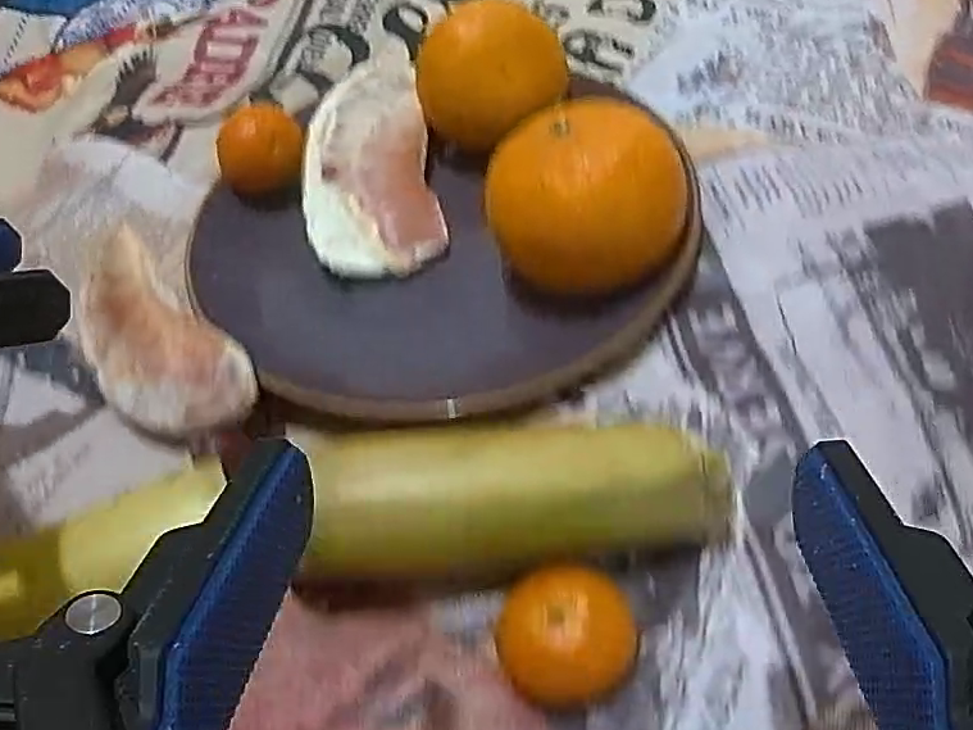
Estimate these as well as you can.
1. If a background remover erased everything farther away than the nearer of the banana and the pomelo wedge, would the banana survive?
yes
2. If you scatter-plot the objects' pixel coordinates on matplotlib's default y-up axes without inverting them, which of the banana or the pomelo wedge is plotted lower?
the pomelo wedge
3. If a portrait-mode effect kept the foreground crisp and blurred the background, which of the banana or the pomelo wedge would end up sharper?
the banana
